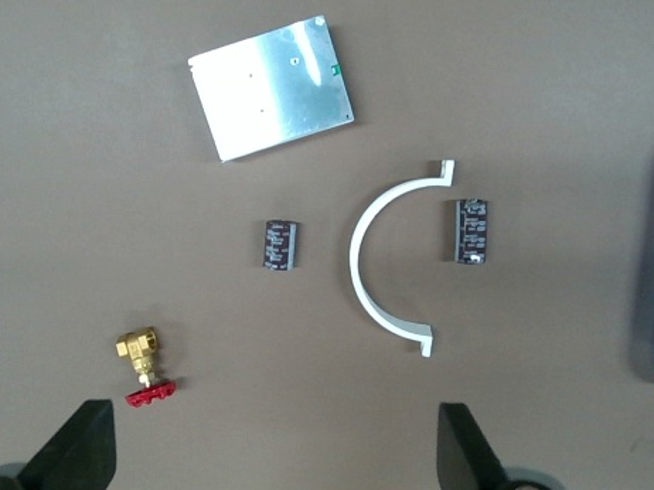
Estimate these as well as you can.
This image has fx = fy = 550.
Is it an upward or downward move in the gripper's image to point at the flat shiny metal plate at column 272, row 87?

In the picture, up.

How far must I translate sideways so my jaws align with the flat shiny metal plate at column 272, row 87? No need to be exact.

25 millimeters left, more or less.

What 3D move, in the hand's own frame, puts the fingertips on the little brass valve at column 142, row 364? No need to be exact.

In the end effector's own frame, reaching the little brass valve at column 142, row 364 takes a move of 165 millimeters left, 117 millimeters down and 394 millimeters forward.

